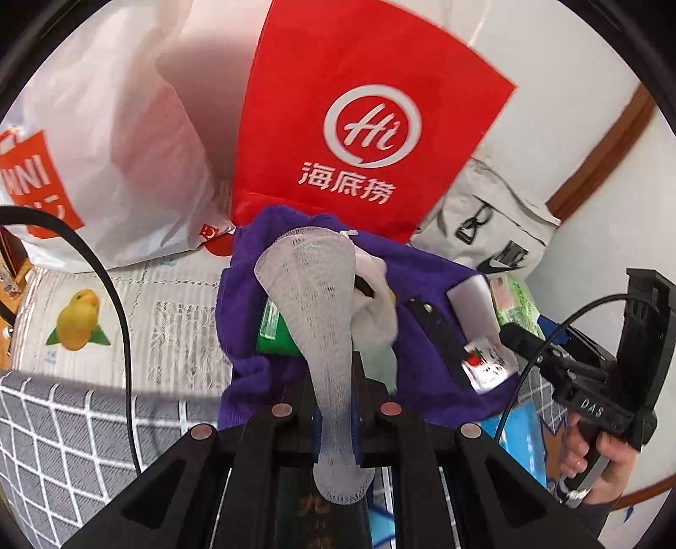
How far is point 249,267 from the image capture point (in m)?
0.213

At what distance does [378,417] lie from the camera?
0.075m

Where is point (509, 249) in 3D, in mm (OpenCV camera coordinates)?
(280, -70, 340)

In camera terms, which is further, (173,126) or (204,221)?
(204,221)

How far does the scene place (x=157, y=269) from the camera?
8.65 inches

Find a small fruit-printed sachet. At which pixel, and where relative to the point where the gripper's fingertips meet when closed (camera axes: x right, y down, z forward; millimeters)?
[486, 363], offset (188, 51, 141)

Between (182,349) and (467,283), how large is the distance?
0.328 m

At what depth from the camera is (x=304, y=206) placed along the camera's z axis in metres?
0.267

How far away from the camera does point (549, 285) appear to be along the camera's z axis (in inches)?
21.29

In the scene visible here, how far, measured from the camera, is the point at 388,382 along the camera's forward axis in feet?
0.717

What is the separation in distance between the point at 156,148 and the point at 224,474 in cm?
19.6

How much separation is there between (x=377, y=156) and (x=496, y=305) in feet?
0.552

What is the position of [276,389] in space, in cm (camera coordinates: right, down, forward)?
(-4.2, 7.1, 18.2)

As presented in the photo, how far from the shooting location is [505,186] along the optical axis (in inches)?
11.16

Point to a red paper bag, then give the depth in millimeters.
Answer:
[359, 123], 186 millimeters

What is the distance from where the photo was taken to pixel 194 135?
6.94 inches

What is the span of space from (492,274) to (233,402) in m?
0.407

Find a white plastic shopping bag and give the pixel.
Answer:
(106, 139)

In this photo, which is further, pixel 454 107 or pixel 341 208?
pixel 341 208

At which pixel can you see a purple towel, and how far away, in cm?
(427,346), 28.2 cm

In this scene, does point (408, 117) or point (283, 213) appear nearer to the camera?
point (408, 117)

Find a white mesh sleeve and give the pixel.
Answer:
[321,304]

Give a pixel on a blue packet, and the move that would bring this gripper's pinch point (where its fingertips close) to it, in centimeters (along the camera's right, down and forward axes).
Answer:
[520, 435], offset (20.7, 12.3, 7.0)
